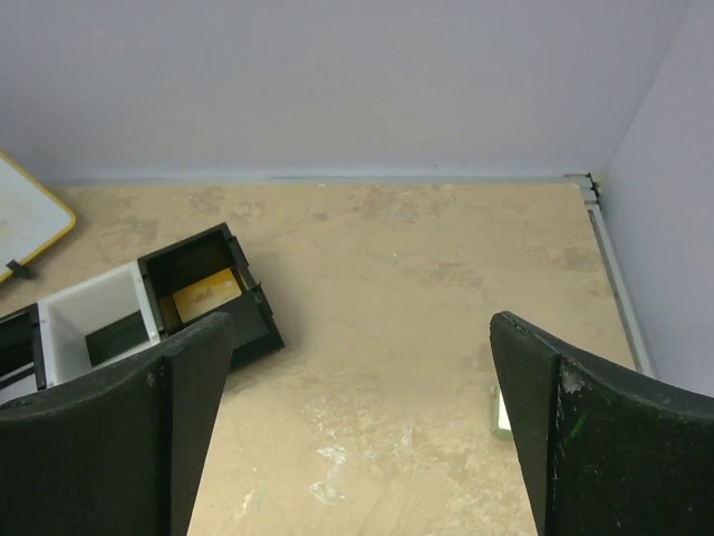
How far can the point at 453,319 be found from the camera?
1.838ft

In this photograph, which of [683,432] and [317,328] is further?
[317,328]

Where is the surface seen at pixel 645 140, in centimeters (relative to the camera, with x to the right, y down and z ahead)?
(36.5, -17.4, 56.2)

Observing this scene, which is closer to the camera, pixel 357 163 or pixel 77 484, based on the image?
pixel 77 484

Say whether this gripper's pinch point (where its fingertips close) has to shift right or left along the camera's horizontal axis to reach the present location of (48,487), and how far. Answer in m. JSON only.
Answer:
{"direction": "left", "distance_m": 0.046}

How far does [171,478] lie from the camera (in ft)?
0.336

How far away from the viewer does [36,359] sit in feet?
1.569

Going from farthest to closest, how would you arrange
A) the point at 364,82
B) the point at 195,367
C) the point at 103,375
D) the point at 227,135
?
1. the point at 227,135
2. the point at 364,82
3. the point at 195,367
4. the point at 103,375

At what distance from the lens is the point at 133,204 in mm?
716

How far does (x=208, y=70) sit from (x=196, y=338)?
1.922ft

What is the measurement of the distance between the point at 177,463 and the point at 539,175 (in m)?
0.701

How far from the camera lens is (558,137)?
64.6 centimetres

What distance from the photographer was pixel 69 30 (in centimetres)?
56.3

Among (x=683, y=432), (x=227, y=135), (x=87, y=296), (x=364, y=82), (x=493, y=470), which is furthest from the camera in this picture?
(x=227, y=135)

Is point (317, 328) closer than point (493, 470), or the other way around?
point (493, 470)

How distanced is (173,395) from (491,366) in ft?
1.537

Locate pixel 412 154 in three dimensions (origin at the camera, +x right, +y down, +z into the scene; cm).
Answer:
(7.5, -18.8, 69.0)

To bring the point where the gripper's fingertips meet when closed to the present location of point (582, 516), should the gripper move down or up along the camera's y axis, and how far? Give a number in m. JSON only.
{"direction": "down", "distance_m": 0.034}

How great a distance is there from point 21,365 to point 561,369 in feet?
2.213

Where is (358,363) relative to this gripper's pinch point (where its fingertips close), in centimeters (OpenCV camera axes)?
(-0.6, 9.3, 38.5)

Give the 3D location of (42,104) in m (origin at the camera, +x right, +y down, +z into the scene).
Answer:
(-0.491, -0.259, 0.660)

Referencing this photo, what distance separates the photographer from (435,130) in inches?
25.54

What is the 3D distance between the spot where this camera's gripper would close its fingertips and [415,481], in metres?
0.370

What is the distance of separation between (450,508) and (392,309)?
23.8 centimetres

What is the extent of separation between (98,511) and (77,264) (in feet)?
2.282

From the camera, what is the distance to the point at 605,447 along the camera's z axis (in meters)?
0.080

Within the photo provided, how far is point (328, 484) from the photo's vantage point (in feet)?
1.508
